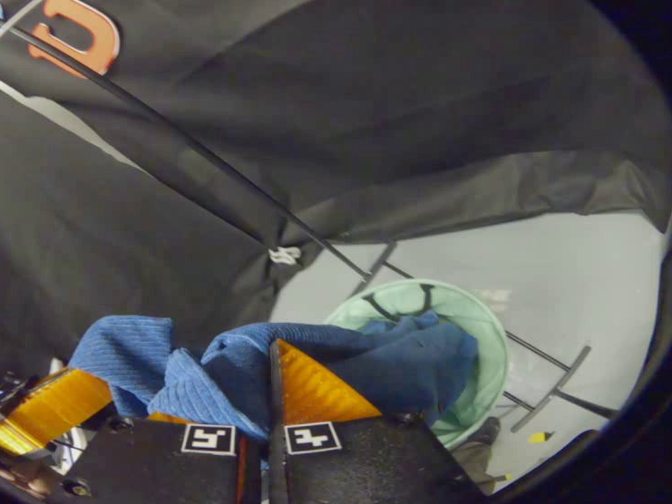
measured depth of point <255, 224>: 1127 mm
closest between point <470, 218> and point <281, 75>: point <281, 75>
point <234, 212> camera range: 1023 mm
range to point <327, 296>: 1237 mm
